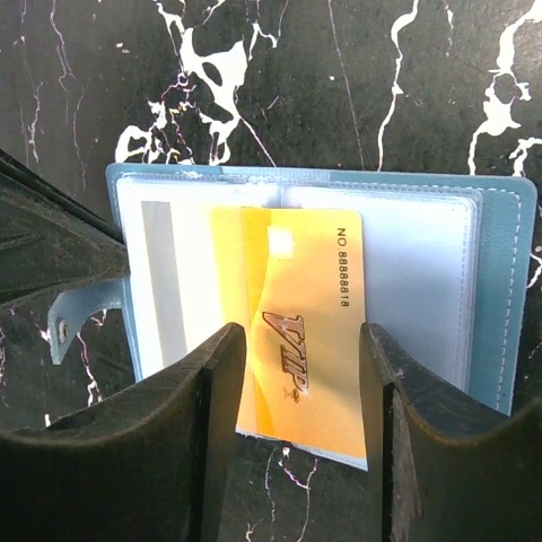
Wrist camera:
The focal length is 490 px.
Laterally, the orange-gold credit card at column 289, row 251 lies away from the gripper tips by 3 mm to the left.
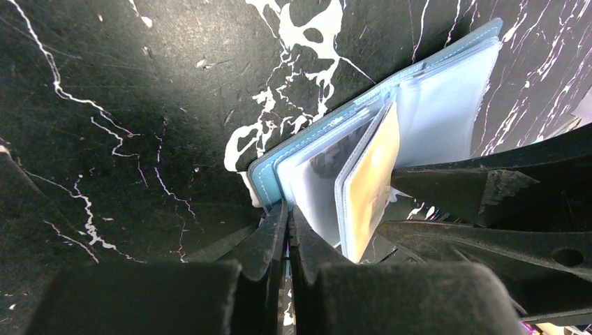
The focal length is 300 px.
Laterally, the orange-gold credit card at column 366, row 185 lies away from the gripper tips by 42 mm to the right.
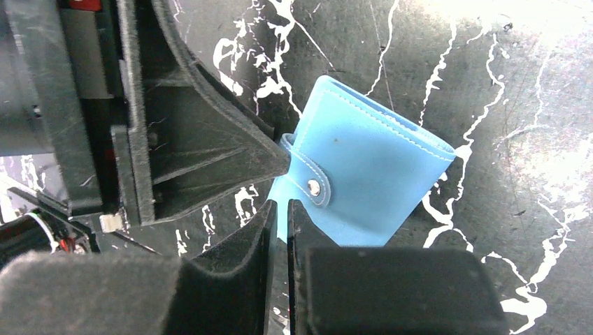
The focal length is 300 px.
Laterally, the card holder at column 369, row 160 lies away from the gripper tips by 44 mm to the right.
